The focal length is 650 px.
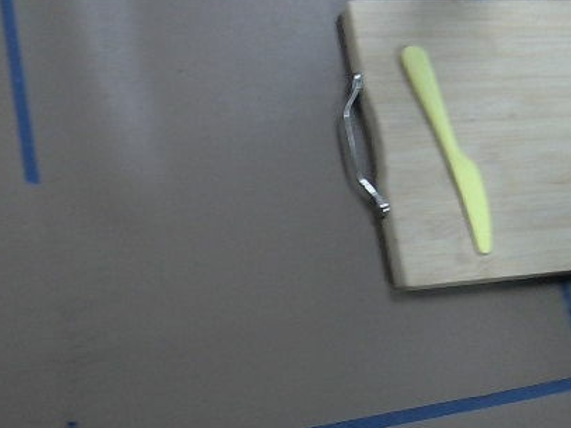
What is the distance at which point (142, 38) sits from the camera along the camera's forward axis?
19.89 inches

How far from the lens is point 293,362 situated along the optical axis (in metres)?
0.476

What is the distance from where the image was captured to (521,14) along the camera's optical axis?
614 millimetres

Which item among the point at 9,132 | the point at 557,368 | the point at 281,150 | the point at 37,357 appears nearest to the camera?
the point at 37,357

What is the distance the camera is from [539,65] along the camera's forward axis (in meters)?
0.605

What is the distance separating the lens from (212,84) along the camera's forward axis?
1.683 ft

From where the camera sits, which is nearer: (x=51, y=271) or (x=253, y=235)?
(x=51, y=271)

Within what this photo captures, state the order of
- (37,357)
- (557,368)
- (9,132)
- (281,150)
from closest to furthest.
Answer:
(37,357), (9,132), (281,150), (557,368)

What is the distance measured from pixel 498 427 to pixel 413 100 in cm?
27.0

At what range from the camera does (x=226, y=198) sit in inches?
19.39

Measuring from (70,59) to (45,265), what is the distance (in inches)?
6.18

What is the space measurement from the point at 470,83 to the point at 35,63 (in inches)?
13.92

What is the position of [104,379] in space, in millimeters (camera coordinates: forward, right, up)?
(430, -123, -112)

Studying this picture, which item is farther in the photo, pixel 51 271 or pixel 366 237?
pixel 366 237

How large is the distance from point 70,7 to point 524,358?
0.451 m

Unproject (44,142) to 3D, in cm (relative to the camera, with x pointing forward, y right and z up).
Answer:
(45.9, -17.3, 5.1)

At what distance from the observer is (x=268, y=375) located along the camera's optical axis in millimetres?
468

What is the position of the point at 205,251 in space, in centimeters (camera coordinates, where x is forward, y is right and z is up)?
(47.7, -5.9, -2.8)

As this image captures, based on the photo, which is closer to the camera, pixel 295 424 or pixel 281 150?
pixel 295 424

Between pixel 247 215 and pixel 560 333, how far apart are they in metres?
0.283

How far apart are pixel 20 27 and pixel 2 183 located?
0.121 m

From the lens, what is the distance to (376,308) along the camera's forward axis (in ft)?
1.667

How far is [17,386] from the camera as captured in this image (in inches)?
16.16
